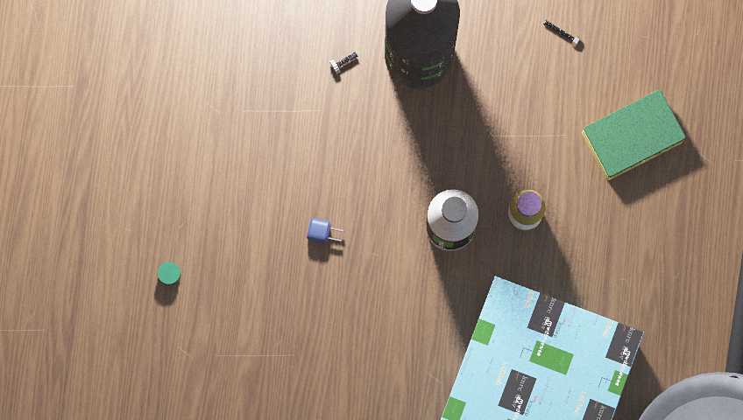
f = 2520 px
The camera depth at the bolt at [562, 32] is 3.2 m.
The range from the camera to the cylinder at [169, 274] is 3.1 m.
Measured from the camera, the bottle at [451, 220] is 3.0 m away.
Relative to the camera, the point at [168, 418] sits at a depth of 3.1 m.
